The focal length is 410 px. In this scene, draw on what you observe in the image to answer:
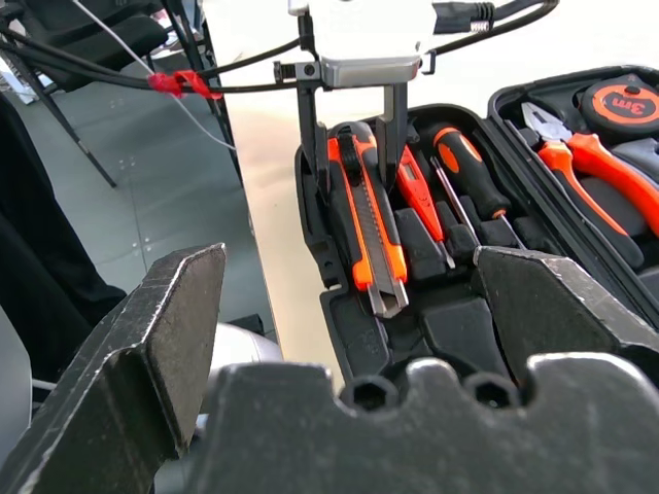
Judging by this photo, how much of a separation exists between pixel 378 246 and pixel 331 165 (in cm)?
6.8

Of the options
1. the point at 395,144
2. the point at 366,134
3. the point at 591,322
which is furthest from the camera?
the point at 366,134

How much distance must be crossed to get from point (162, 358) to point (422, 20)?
176 millimetres

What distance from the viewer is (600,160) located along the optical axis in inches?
10.22

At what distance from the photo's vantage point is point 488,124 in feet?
0.95

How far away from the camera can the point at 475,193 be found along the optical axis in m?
0.26

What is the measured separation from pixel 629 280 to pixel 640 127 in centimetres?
13.1

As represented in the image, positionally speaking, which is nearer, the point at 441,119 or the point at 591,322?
the point at 591,322

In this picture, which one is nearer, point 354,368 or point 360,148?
point 354,368

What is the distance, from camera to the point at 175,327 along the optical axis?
68 millimetres

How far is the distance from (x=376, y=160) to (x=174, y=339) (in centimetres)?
22.1

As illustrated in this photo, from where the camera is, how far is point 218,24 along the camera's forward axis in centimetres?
47.8

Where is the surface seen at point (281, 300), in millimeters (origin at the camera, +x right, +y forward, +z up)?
(-25, 234, -31)

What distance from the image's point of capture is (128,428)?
0.202ft

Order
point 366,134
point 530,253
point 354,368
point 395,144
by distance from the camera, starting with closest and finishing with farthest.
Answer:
point 530,253
point 354,368
point 395,144
point 366,134

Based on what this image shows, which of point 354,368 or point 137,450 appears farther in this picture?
point 354,368

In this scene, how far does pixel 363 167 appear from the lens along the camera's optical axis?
266mm

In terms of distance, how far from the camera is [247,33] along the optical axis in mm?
457

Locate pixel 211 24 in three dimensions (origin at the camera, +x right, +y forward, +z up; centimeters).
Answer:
(-13.4, 48.0, 26.2)

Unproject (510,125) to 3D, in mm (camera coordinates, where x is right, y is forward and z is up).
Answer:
(127, 280, 83)

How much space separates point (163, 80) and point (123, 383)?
0.28m

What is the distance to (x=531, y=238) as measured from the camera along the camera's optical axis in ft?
0.77

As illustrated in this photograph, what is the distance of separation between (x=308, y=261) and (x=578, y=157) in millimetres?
190
